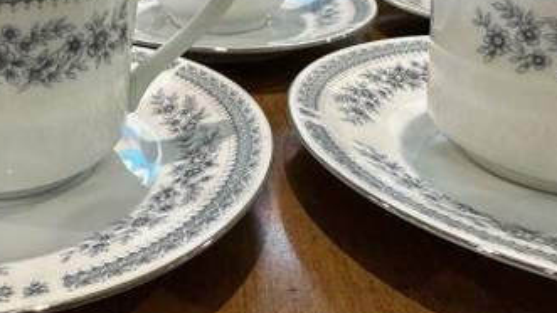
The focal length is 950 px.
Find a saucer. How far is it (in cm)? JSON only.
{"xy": [283, 29], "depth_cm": 58.3}
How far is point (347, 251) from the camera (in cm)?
39.6
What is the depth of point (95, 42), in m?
0.414
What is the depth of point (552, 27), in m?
0.393
